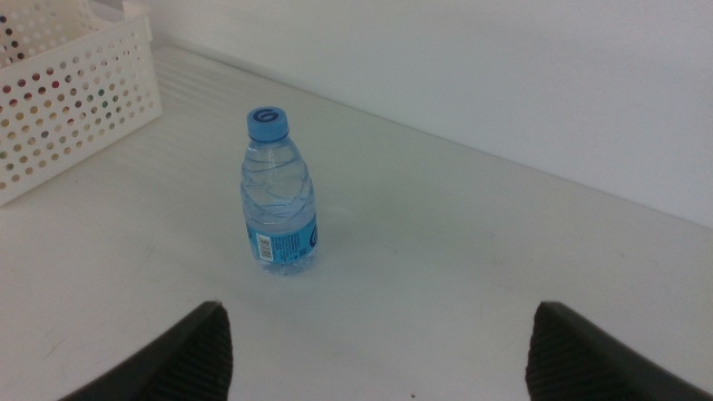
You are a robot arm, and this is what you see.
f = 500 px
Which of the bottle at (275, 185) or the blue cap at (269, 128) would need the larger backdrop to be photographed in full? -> the bottle
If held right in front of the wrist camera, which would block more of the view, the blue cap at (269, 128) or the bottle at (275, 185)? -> the bottle
